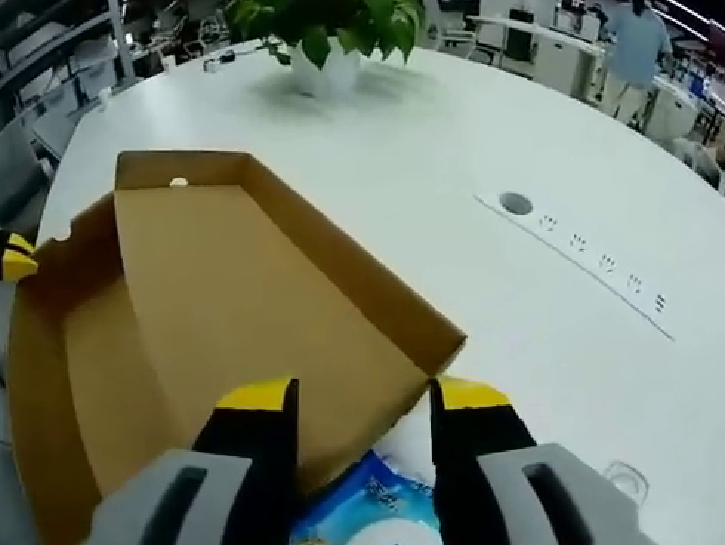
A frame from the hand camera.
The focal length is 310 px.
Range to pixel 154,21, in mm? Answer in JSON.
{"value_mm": 3219}
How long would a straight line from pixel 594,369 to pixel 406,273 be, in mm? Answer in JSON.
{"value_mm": 188}
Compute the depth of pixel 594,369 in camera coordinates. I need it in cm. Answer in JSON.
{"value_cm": 19.7}
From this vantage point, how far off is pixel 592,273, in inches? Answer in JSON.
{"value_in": 10.0}
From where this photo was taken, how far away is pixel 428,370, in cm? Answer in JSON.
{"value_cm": 19.7}
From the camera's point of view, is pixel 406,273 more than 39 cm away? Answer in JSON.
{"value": false}
